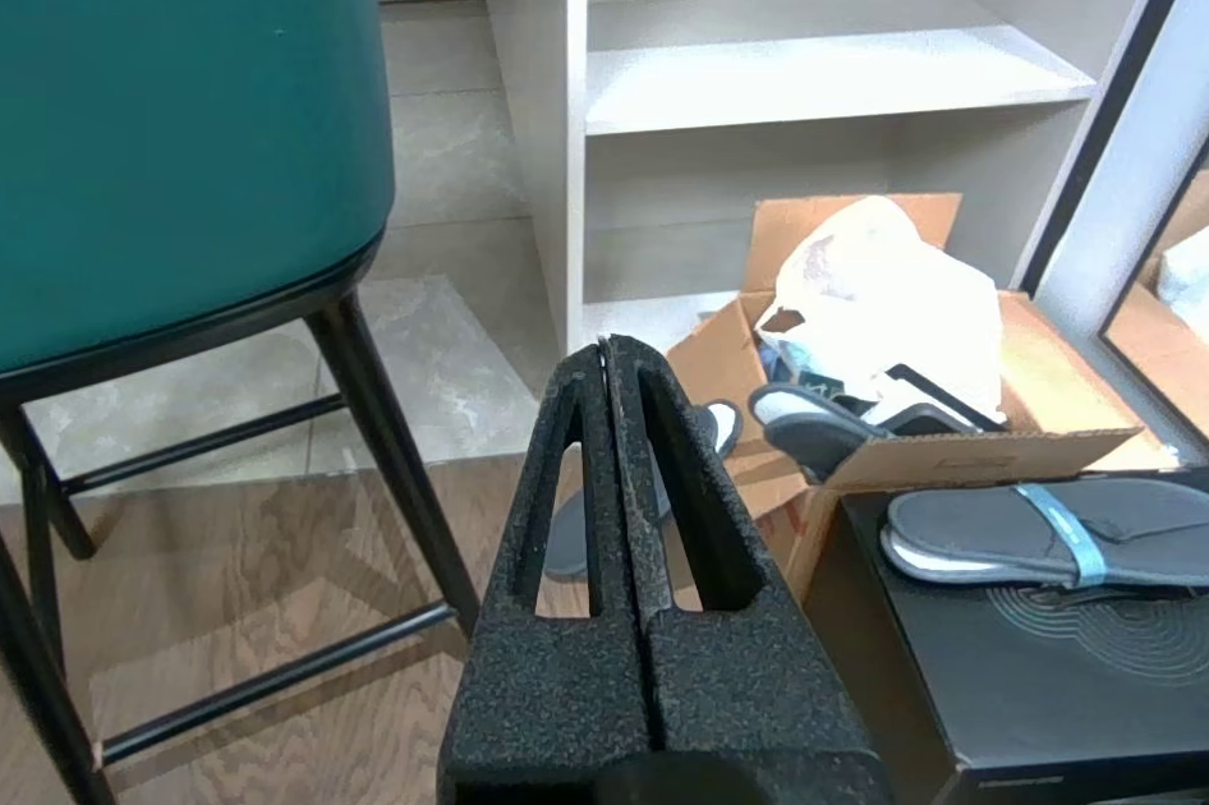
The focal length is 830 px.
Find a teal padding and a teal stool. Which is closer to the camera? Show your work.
Teal padding: at (1062, 519), depth ≈ 67.8 cm
Teal stool: at (56, 168), depth ≈ 36.8 cm
Compare the depths: 36.8 < 67.8
Closer: teal stool
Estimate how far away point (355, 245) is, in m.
0.506
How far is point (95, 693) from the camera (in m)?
0.904
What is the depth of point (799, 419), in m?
0.747
